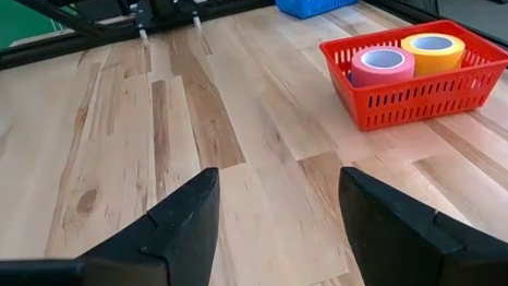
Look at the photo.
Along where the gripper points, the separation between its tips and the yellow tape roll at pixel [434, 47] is 27.3 cm.
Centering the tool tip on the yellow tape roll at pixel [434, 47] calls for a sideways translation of 18.1 cm to the right.
